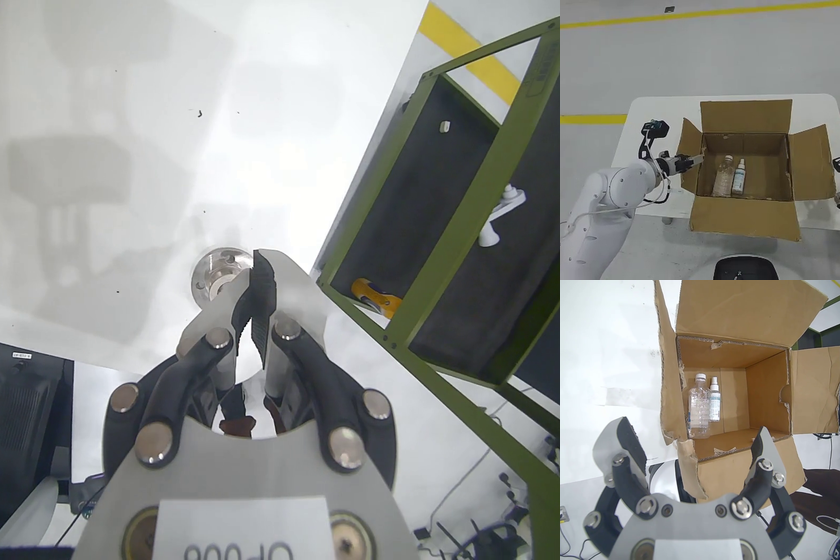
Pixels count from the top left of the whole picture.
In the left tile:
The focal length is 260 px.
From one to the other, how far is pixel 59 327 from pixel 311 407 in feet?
0.671

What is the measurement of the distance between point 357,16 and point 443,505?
2.563 meters

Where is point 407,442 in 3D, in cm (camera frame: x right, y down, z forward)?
(66.5, 85.3, 136.6)

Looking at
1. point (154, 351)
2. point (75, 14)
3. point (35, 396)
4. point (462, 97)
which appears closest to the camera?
point (75, 14)

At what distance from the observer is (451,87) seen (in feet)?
2.153

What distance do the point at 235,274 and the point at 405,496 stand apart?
2.046 m

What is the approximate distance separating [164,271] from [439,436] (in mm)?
1793

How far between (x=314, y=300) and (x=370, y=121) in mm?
156

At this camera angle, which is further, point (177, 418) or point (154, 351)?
point (154, 351)

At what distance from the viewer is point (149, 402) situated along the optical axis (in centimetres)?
6.3

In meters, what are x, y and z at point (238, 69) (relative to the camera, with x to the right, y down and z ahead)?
(-0.026, -0.132, 0.150)

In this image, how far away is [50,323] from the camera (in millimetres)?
173

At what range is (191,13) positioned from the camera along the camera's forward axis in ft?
0.437

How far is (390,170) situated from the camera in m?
0.690

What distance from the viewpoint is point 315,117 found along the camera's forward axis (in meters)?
0.171

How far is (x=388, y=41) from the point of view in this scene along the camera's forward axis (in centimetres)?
16.5

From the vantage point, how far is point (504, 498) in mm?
2056

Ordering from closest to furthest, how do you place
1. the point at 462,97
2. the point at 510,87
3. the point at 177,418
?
the point at 177,418, the point at 462,97, the point at 510,87

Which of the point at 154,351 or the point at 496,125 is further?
the point at 496,125

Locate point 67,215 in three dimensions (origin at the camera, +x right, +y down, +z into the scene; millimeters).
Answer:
(-143, -42, 153)

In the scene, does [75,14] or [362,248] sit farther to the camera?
[362,248]

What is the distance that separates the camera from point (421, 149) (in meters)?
0.719

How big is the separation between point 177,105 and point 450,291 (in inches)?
21.60
